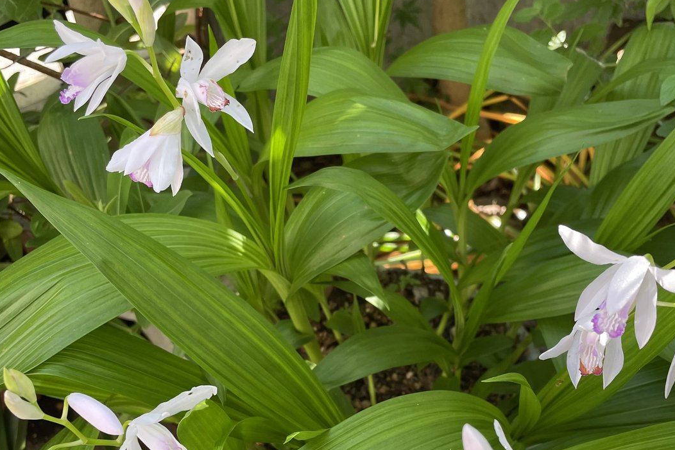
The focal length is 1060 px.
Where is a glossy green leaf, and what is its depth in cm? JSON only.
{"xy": [192, 318], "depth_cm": 52.2}
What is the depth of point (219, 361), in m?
0.53
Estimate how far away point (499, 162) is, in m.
0.68
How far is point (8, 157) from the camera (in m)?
0.69
